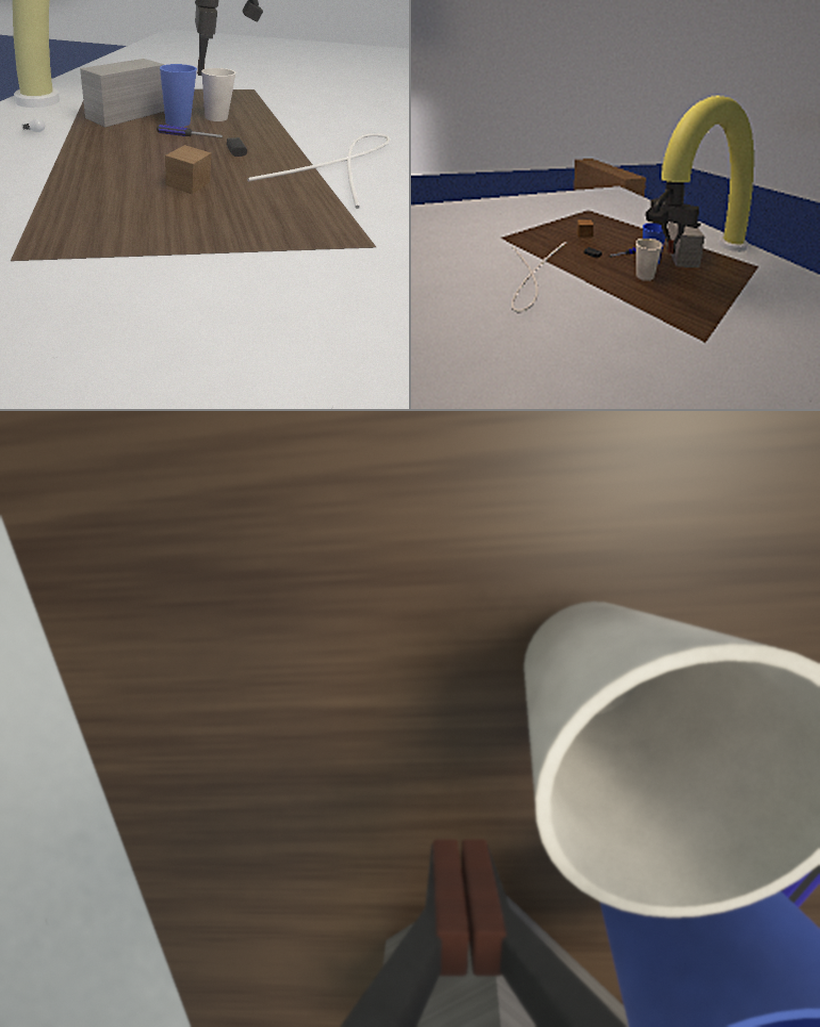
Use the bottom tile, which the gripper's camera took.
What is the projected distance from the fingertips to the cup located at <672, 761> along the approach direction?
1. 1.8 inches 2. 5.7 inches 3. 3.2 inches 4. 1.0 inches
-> 4. 1.0 inches
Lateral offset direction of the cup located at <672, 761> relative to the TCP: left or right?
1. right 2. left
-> 1. right
